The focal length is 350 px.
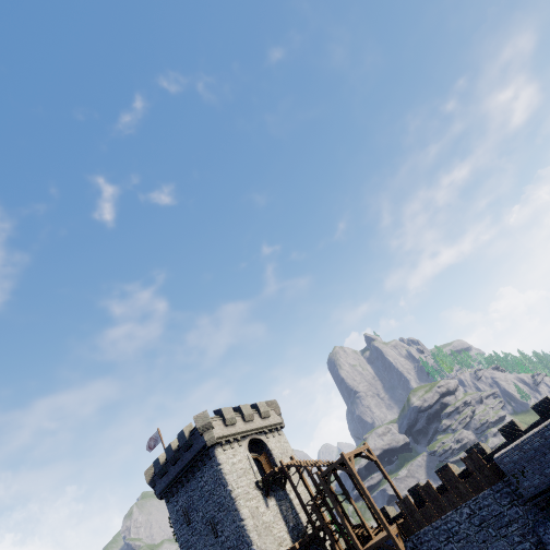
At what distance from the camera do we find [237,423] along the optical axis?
3488cm

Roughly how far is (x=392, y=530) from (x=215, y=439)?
16.7m

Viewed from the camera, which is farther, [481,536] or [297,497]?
[297,497]

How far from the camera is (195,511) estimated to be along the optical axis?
31.7m

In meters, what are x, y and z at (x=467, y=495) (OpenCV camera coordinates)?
(12.52, 14.51, 20.58)

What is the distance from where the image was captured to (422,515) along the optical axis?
22.1 meters

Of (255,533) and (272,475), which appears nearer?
(255,533)

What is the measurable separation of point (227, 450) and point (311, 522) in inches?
386

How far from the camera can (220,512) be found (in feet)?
97.3

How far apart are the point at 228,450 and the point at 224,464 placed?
1.57m

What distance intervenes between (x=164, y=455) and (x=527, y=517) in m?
31.9

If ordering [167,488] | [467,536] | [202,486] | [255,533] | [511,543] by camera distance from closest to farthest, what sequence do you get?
[511,543] < [467,536] < [255,533] < [202,486] < [167,488]

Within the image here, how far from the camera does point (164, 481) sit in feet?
114

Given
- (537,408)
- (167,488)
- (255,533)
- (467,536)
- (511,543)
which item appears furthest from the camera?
(167,488)

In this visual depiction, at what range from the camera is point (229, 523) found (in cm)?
2877

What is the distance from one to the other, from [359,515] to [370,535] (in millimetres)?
1493

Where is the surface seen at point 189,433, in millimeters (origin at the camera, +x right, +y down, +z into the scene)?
(-8201, 15717, 33482)

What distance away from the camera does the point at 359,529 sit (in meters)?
28.4

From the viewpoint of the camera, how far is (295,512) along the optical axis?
31.1 meters

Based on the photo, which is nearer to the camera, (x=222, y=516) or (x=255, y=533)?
(x=255, y=533)

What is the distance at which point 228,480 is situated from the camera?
2995 centimetres

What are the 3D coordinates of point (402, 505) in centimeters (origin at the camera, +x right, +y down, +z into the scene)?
(915, 1676, 2309)

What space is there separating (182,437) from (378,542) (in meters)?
19.6
